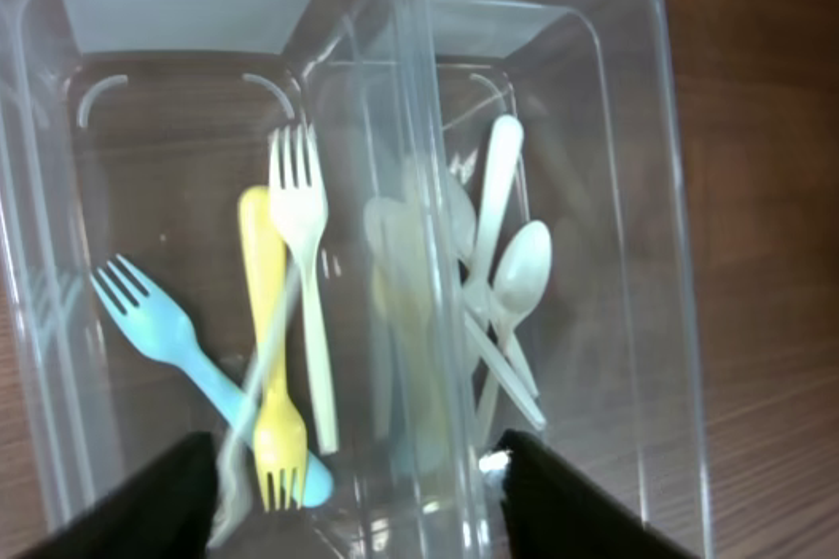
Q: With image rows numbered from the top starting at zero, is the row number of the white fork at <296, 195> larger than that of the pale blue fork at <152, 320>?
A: No.
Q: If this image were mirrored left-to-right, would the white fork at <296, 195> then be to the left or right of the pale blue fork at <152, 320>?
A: Left.
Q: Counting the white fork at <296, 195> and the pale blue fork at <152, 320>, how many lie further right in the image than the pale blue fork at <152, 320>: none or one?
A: One.
